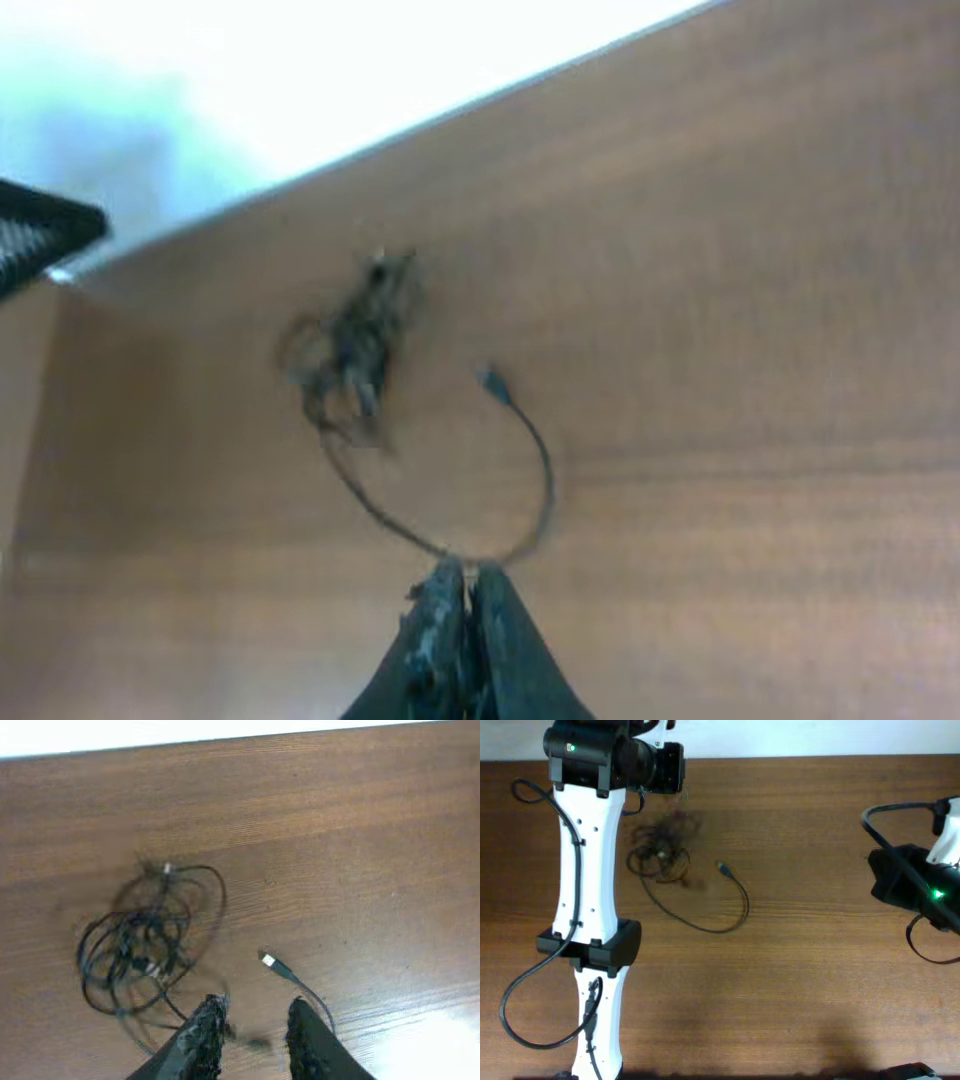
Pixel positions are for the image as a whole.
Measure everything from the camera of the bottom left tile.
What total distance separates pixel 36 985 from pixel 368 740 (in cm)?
53.9

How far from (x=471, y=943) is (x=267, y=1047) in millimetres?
322

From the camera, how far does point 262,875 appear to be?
0.42 metres

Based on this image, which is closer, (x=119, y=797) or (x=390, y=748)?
(x=119, y=797)

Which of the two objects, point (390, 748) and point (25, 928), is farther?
point (390, 748)

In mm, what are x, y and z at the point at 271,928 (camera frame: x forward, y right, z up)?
(410, 40, -36)

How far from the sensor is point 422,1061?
0.41 metres

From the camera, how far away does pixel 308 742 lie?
0.46m

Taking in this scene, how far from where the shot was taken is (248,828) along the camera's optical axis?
16.76 inches

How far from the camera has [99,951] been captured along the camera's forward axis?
384 millimetres

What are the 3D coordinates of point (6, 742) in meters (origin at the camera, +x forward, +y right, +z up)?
(0.384, -0.263, 0.178)

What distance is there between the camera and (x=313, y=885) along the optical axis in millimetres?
424

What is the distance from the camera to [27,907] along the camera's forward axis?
0.38 metres

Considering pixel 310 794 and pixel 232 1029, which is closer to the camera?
pixel 232 1029

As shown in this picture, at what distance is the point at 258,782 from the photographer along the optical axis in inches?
17.20

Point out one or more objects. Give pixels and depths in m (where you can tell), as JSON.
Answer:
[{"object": "plug", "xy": [269, 960], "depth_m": 0.402}, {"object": "white wall", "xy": [142, 732]}]

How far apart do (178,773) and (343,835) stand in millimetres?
235

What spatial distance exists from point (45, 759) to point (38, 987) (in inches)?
10.66
